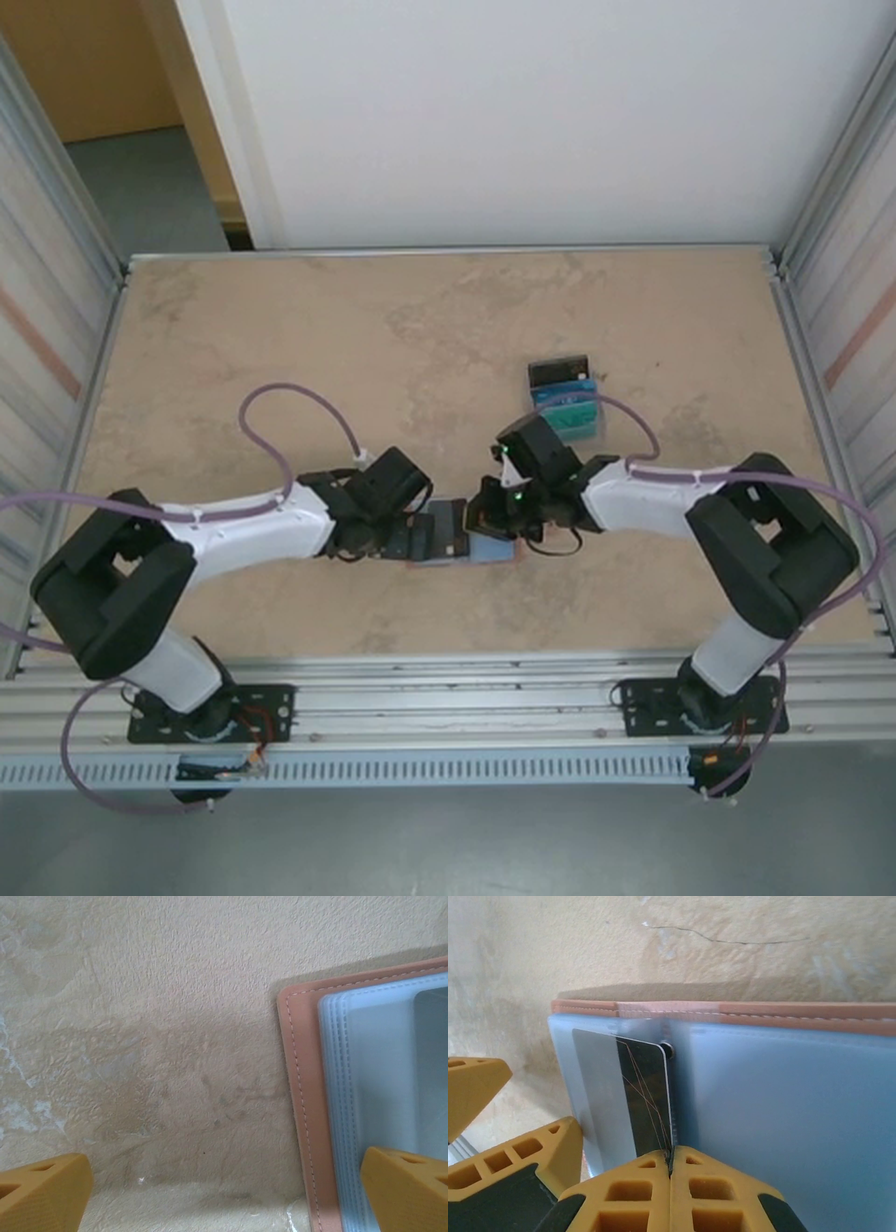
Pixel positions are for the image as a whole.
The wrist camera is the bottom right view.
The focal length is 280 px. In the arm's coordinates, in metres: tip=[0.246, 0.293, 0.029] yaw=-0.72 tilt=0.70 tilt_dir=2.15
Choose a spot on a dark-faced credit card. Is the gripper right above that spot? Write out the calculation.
Dark-faced credit card: at (633, 1099)
Where the gripper would land: (693, 1145)
Error right in the picture ≈ -0.025 m
Error up in the picture ≈ 0.014 m
Picture right, in the arm's axes = (cos(yaw), sin(yaw)) = (cos(-0.72), sin(-0.72)) = (0.752, -0.659)
Picture up, in the arm's axes = (-sin(yaw), cos(yaw)) = (0.659, 0.752)
Move = error right × picture right + error up × picture up = -0.025 × (0.752, -0.659) + 0.014 × (0.659, 0.752) = (-0.010, 0.027) m
Target = tip + move = (0.246, 0.293) + (-0.010, 0.027) = (0.236, 0.320) m
Distance to move = √((-0.010)² + 0.027²) = 0.029 m
Lined up (within 0.02 m)? 0.029 ≥ 0.02, so no
